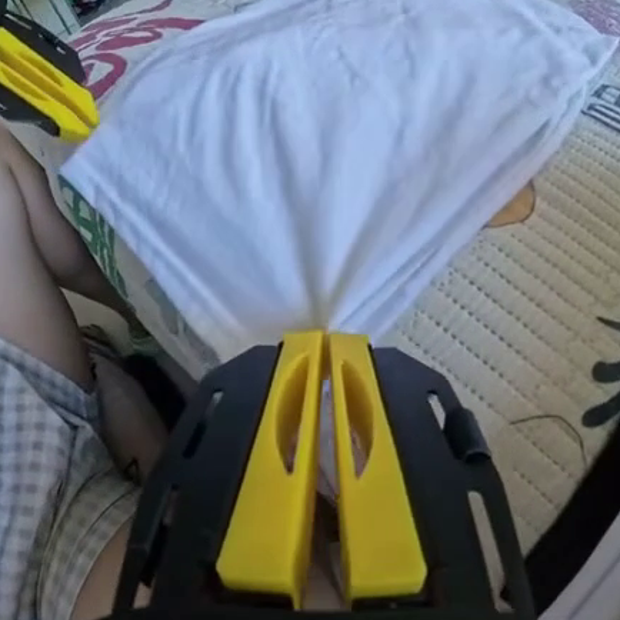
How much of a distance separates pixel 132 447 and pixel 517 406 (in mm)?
578

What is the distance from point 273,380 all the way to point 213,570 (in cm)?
4.9

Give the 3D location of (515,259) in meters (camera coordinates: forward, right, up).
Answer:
(0.201, 0.111, 0.029)

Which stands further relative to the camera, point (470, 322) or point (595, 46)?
point (595, 46)

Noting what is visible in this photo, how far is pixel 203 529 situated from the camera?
0.206 feet

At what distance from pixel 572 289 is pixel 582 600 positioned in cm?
15.3

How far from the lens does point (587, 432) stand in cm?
15.5

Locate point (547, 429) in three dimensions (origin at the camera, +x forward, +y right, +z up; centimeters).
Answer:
(16.0, 11.0, -5.4)

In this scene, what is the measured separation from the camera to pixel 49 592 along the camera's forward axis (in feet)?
0.83

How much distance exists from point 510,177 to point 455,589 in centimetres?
22.8

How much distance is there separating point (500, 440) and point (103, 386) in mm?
643

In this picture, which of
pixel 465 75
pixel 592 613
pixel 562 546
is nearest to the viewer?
pixel 592 613

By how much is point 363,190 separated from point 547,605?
218 mm

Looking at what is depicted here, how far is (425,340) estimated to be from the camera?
188 millimetres

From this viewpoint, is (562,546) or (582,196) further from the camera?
(582,196)

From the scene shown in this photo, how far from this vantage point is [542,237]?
205 mm

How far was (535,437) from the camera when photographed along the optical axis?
159mm

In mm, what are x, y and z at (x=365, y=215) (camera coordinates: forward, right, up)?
(207, 29, 50)

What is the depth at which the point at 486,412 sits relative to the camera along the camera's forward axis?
0.553 feet

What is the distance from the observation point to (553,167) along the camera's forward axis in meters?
0.23

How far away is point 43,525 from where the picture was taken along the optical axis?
0.30 metres

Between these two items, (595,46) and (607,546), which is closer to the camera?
(607,546)

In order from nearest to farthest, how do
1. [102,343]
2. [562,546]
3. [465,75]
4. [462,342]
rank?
1. [562,546]
2. [462,342]
3. [465,75]
4. [102,343]
